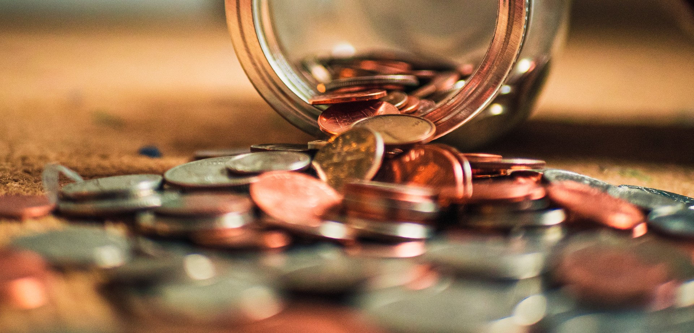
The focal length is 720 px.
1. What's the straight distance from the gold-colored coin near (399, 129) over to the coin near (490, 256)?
Just about 4.9 centimeters.
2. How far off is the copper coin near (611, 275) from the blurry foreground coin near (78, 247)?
Estimated: 9.1 centimeters.
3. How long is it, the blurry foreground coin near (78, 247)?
It comes to about 2.1 centimeters.
